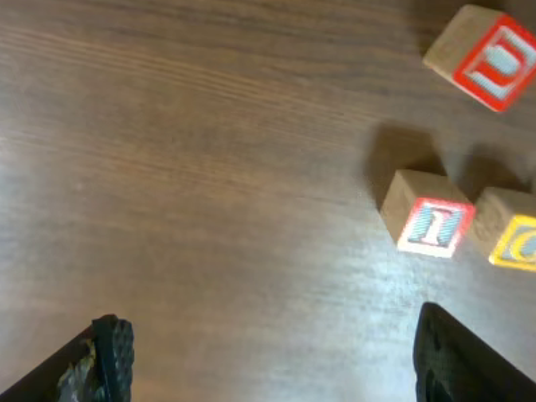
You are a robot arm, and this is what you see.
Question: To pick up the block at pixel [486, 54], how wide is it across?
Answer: 41 millimetres

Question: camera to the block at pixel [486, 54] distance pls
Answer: 169 millimetres

